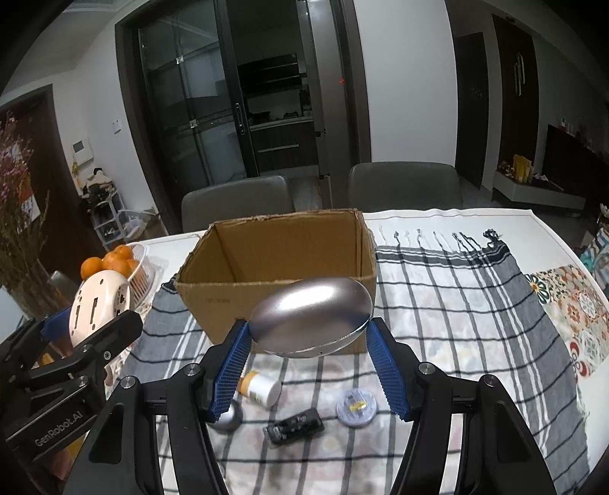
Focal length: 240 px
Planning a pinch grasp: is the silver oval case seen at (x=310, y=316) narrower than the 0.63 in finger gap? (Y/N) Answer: N
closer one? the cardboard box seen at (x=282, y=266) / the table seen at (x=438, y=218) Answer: the cardboard box
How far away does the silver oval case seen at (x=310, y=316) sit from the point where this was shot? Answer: approximately 9.8 cm
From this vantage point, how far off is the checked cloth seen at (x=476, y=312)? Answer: approximately 31.9 cm
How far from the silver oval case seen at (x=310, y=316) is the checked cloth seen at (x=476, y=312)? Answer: approximately 36.6 cm
